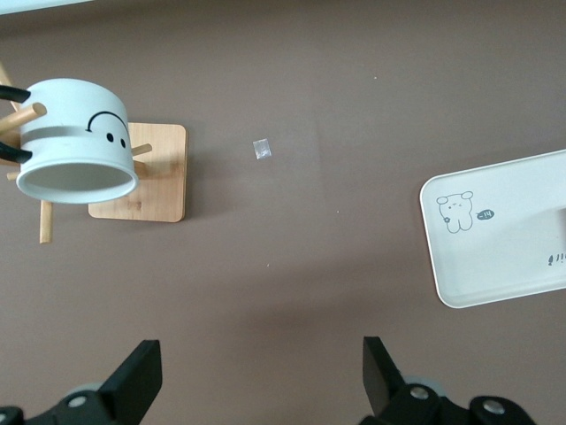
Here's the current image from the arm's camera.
In camera coordinates, the point at [256, 225] has a depth of 56.8 cm.
The direct distance between the point at [340, 35] and the point at [256, 225] works out to 33.6 cm.
The depth of the point at [319, 353] is 57.1 cm.
The camera sees the point at [84, 17] at a depth of 56.5 cm.
The camera's distance to the point at [76, 30] comes out to 56.7 cm.
